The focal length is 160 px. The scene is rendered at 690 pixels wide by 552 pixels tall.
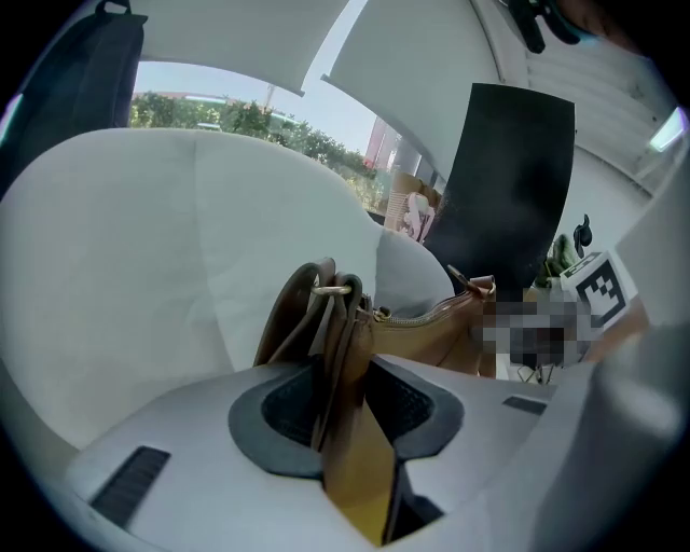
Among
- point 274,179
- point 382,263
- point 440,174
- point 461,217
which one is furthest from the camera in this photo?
point 440,174

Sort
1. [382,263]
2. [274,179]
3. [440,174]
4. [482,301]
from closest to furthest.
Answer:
[274,179]
[482,301]
[382,263]
[440,174]

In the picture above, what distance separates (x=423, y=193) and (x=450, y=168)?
1.731 feet

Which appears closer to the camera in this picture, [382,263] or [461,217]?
[382,263]

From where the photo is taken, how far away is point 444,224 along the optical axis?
0.464 meters

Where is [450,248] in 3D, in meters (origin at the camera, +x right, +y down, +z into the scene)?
(0.323, -0.077, 0.464)

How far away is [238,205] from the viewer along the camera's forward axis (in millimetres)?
109

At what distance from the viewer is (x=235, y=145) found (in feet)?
0.332

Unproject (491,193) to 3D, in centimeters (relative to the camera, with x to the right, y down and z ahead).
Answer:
(40.9, -22.8, 34.8)

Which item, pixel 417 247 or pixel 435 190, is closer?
pixel 417 247

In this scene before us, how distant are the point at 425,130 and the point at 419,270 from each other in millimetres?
753

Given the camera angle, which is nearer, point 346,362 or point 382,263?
point 346,362

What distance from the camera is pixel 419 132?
0.554 meters

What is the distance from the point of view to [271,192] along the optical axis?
127 mm

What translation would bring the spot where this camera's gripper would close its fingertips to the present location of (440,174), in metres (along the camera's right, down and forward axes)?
(0.539, -0.641, 0.692)

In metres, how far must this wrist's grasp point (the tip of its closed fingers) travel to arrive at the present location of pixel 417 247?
0.231

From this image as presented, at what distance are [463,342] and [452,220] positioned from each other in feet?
1.365

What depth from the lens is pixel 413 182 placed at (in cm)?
57.4

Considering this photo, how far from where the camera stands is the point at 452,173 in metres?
0.416

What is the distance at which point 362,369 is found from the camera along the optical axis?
0.088 metres

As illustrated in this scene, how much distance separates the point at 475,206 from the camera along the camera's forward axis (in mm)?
387

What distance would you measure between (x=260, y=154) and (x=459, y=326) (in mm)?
278

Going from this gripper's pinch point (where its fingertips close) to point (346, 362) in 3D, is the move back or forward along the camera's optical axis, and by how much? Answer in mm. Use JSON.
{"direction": "back", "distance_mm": 23}

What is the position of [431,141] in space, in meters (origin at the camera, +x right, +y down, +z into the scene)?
(0.417, -0.656, 0.628)

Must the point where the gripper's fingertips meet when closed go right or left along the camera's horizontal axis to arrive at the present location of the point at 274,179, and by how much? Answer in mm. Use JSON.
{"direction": "left", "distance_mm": 74}

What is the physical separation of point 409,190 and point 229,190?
0.637 metres

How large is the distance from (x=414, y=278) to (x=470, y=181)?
0.399 m
